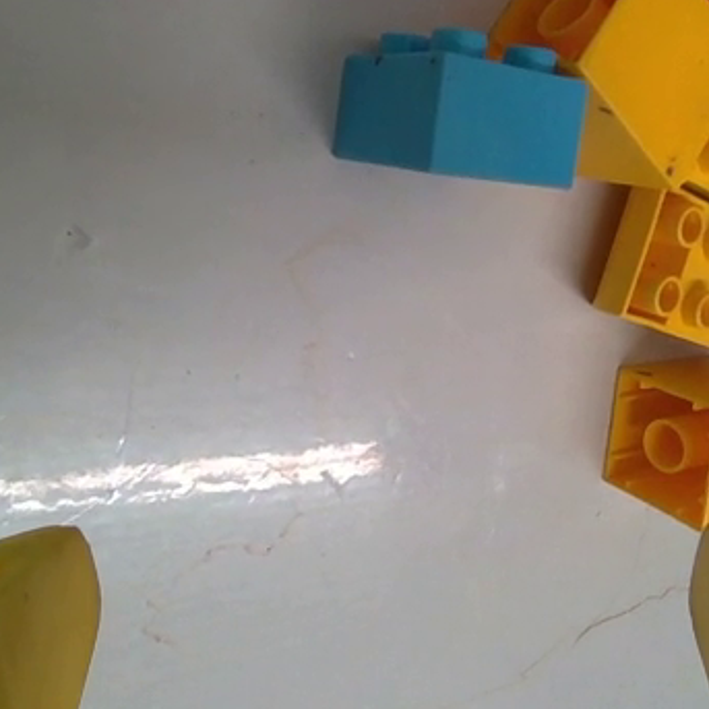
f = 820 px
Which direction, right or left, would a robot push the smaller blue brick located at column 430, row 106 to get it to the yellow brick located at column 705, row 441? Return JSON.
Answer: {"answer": "right"}
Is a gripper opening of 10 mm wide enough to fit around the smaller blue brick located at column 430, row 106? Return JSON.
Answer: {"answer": false}
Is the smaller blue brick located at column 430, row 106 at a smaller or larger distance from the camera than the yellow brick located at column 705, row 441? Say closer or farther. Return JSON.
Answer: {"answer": "closer"}
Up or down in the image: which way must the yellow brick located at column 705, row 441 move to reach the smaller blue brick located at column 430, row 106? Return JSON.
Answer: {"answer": "up"}
